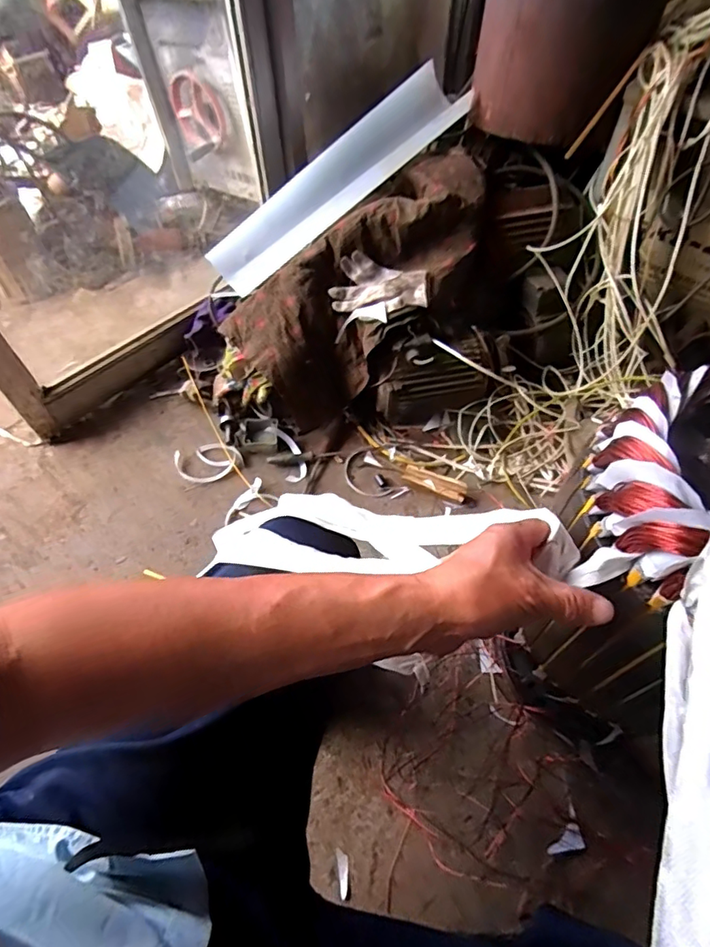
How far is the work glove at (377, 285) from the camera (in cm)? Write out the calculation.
Endpoints: (328, 290), (426, 290)
Actual size ≈ 19.4 cm
Size in pixels = 426 - 328 = 98 px
Focal length ≈ 510 px
Depth = focal length · actual size / size in pixels = 510 · 19.4 / 98 = 101.0 cm
